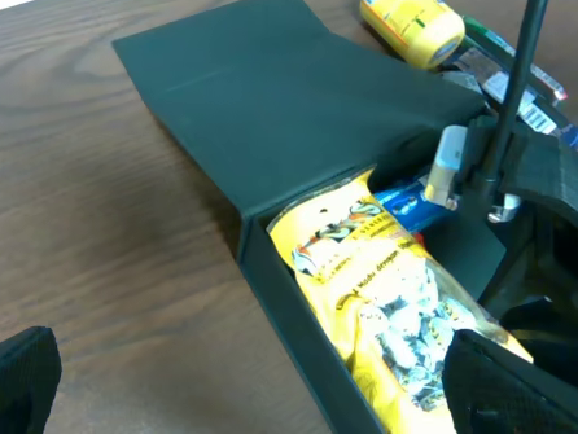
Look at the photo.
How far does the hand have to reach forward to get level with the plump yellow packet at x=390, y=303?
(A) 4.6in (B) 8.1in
A
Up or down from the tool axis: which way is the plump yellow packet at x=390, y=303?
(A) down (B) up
A
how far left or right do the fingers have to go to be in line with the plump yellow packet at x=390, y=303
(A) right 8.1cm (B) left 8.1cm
A
